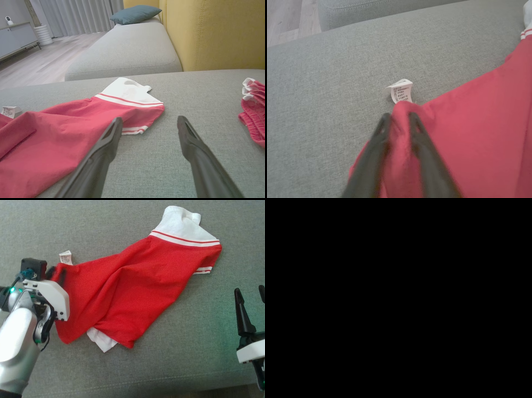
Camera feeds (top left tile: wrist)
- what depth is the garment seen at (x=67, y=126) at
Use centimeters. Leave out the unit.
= 22.0
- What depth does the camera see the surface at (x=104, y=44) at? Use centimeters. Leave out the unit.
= 87.4
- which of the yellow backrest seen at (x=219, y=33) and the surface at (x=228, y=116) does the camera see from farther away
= yellow backrest seen at (x=219, y=33)
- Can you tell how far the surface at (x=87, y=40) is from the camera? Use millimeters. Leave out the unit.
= 3009
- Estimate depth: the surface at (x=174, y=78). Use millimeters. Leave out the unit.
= 385
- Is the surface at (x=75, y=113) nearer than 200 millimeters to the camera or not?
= No
